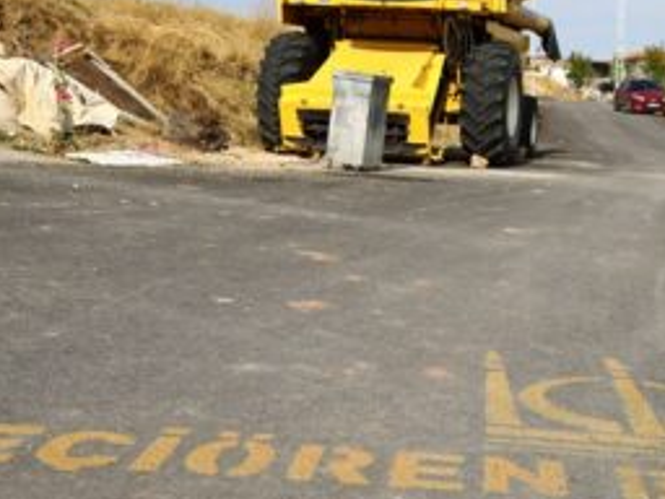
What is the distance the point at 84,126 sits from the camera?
686 inches

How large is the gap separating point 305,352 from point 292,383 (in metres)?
0.54

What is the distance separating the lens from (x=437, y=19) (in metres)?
18.1

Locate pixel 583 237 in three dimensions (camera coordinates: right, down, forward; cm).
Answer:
(198, -8, 991)

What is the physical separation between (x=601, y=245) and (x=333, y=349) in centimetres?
430

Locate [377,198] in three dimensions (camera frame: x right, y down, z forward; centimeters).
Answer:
(44, -49, 1226)

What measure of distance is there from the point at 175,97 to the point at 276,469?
19.1 meters

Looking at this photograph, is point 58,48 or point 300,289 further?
point 58,48

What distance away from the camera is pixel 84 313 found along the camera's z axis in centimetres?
625

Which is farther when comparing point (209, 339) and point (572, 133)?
point (572, 133)

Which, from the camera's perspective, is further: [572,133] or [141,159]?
[572,133]

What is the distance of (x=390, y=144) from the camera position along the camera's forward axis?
17576mm

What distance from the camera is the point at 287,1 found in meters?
18.3

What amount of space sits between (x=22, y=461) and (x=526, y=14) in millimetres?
17473

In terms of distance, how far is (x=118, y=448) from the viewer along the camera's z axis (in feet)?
14.0

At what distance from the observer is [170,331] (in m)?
5.95

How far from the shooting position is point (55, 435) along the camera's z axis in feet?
14.4

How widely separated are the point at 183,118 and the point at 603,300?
1346 centimetres

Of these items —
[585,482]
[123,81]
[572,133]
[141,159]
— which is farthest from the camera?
[572,133]

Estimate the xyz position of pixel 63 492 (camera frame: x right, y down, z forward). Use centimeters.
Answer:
(-74, 69, 386)

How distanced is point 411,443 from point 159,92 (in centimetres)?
1877

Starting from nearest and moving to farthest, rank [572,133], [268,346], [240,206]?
[268,346] < [240,206] < [572,133]

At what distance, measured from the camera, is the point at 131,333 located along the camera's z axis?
231 inches
